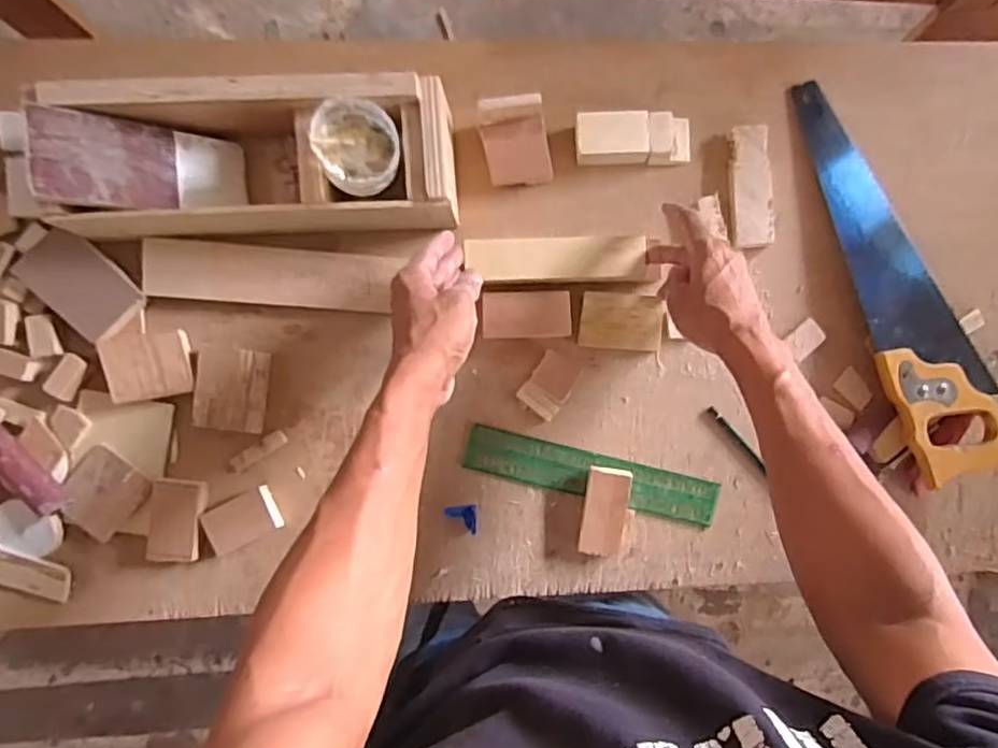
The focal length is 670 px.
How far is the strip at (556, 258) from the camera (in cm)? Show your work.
Endpoints: (465, 263), (646, 258)
Actual size ≈ 16.6 cm
Size in the image = sqrt((646 - 465)^2 + (263 - 258)^2) = 181 px
Depth = focal length * actual size / size in the image = 670 * 16.6 / 181 = 61.4 cm
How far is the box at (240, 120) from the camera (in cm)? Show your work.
Endpoints: (43, 217), (459, 206)
Actual size ≈ 34.9 cm
Size in the image = sqrt((459 - 43)^2 + (217 - 206)^2) = 416 px
Depth = focal length * actual size / size in the image = 670 * 34.9 / 416 = 56.2 cm
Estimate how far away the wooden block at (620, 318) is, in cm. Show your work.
Endpoints: (578, 322), (664, 322)
Actual size ≈ 8.3 cm
Size in the image = 664 - 578 = 86 px
Depth = focal length * actual size / size in the image = 670 * 8.3 / 86 = 64.7 cm
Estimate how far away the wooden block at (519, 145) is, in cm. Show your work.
Endpoints: (506, 96), (521, 186)
Actual size ≈ 8.3 cm
Size in the image = sqrt((521 - 506)^2 + (186 - 96)^2) = 91 px
Depth = focal length * actual size / size in the image = 670 * 8.3 / 91 = 61.1 cm
